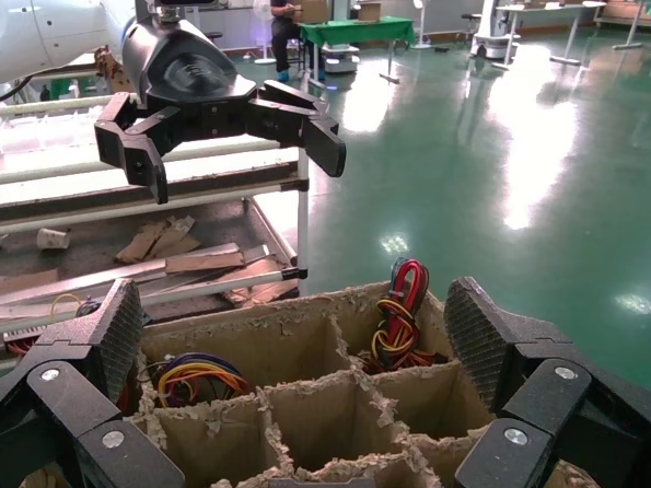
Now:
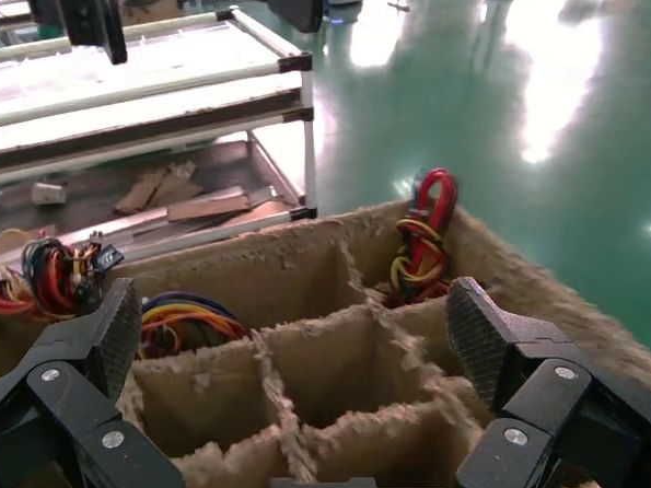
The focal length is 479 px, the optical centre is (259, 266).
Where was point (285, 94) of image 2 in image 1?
[283, 166]
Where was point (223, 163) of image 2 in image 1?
[220, 220]
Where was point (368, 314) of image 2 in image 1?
[351, 378]
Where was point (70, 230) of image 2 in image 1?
[72, 275]
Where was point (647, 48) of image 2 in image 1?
[614, 133]
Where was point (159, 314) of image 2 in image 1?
[181, 371]
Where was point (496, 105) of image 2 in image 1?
[477, 177]
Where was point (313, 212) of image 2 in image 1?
[303, 273]
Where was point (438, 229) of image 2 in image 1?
[411, 309]
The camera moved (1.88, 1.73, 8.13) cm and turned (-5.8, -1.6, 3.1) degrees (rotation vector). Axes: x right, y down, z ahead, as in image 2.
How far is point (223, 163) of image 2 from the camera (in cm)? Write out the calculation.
Same point in image 1: (220, 220)
Lens distortion: small
Corrected for the turn = (220, 220) rotated by (5.8, 1.6, -3.1) degrees = (229, 172)
Parallax in y = 172 - 163 = 9 px, too small to triangulate
Depth ≈ 170.1 cm
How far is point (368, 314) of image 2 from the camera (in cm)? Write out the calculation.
Same point in image 1: (351, 378)
Lens distortion: small
Corrected for the turn = (351, 378) rotated by (5.8, 1.6, -3.1) degrees = (368, 323)
Parallax in y = 323 - 314 = 9 px, too small to triangulate
Depth ≈ 34.7 cm
